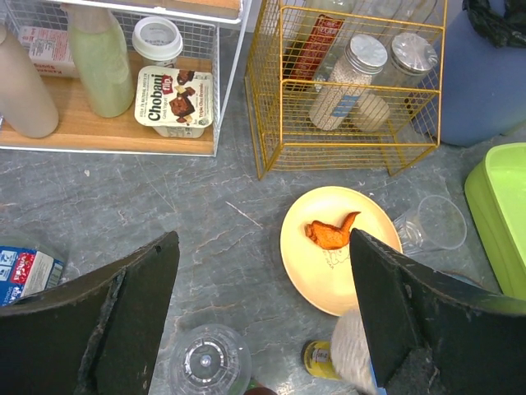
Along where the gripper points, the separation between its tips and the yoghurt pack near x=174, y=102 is 0.331 m.
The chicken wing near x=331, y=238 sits 0.351 m from the gripper's fingertips.
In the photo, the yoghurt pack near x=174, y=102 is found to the left of the gripper.
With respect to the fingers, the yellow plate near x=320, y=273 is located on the right.
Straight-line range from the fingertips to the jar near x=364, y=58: 0.361 m.
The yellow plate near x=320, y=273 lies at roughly 0.480 m from the camera.
